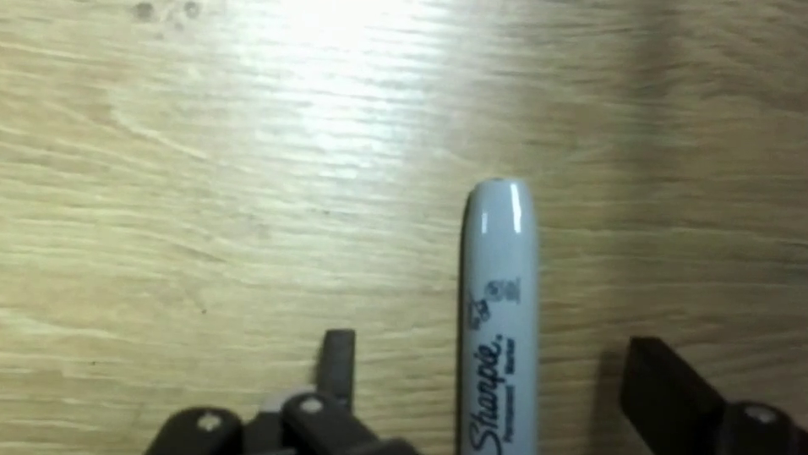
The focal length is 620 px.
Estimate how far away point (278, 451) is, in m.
0.114
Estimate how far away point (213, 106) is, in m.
0.161
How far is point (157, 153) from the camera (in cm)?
16.1
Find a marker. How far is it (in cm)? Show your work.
Pixel: (499, 242)
Opposite edges: (459, 340), (537, 341)
Size in pixels = √((537 − 459)² + (341 − 340)²) = 78 px
Real size ≈ 2.0 cm
Distance = focal length × real size ÷ size in pixels = 620 × 2.0 ÷ 78 = 15.9 cm
